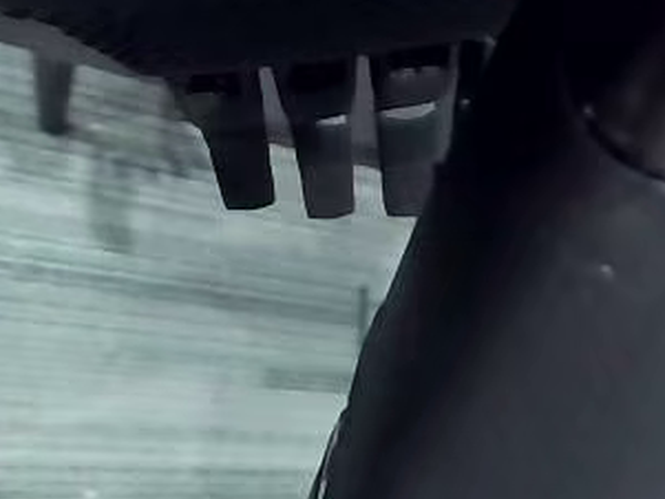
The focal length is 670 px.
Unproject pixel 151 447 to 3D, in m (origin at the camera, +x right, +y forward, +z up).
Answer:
(-0.175, 0.665, -0.190)

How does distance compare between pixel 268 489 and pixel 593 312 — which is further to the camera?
pixel 268 489

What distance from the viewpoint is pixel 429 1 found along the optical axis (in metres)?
0.067

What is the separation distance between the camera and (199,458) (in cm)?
68.3

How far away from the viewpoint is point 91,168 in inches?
26.56

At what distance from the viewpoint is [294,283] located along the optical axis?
0.751 meters

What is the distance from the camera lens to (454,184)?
62 millimetres

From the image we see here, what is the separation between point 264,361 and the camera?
0.725m

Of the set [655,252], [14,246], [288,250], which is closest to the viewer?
[655,252]

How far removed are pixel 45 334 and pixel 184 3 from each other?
632mm

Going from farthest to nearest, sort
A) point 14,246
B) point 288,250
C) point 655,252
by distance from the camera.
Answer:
1. point 288,250
2. point 14,246
3. point 655,252

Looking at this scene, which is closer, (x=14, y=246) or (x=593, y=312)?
(x=593, y=312)

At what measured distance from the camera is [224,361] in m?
0.706

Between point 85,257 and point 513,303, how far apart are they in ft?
2.148

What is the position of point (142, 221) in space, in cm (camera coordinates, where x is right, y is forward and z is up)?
(-19.1, 68.9, 2.9)

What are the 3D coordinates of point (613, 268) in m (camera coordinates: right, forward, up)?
(0.023, 0.054, -0.001)

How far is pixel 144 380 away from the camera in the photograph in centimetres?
67.1

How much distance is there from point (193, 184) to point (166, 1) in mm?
664

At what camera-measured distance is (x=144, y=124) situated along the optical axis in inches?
27.69

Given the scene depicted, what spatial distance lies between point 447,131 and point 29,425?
608 millimetres

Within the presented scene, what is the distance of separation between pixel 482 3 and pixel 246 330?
67.0cm

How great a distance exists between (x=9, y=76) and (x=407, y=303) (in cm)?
68.4
